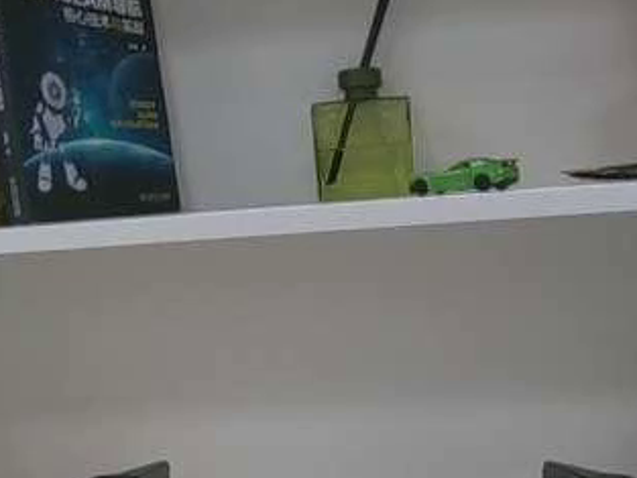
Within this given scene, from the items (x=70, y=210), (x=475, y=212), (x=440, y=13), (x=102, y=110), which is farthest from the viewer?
(x=440, y=13)

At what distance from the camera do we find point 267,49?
2.537ft

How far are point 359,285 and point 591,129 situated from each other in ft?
0.846

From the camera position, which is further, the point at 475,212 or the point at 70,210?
the point at 70,210

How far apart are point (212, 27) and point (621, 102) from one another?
1.264ft

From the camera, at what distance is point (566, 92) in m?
0.743

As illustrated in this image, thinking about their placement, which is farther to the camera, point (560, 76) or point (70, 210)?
point (560, 76)

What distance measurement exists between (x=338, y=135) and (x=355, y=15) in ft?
0.387

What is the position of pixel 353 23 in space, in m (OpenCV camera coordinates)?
(0.032, -0.200, 0.762)

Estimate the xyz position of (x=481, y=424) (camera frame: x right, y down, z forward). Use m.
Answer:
(0.158, 0.180, 0.770)

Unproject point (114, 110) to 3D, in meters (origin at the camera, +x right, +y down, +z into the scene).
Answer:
(-0.179, -0.112, 0.715)

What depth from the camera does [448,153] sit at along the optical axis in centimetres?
71.4

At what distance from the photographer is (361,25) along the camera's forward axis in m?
0.761

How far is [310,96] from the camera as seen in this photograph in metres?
0.771

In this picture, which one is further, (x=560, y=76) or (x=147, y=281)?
(x=147, y=281)

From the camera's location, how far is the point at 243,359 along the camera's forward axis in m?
0.798

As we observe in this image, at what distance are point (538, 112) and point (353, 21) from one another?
0.191 metres

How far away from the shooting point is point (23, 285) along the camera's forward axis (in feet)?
2.701

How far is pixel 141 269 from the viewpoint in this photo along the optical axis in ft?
2.643

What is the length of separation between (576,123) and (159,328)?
1.468 ft

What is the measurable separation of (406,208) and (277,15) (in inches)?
12.55

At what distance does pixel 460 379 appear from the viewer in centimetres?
77.0

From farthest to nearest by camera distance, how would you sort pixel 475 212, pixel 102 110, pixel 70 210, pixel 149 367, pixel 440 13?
pixel 149 367 → pixel 440 13 → pixel 102 110 → pixel 70 210 → pixel 475 212
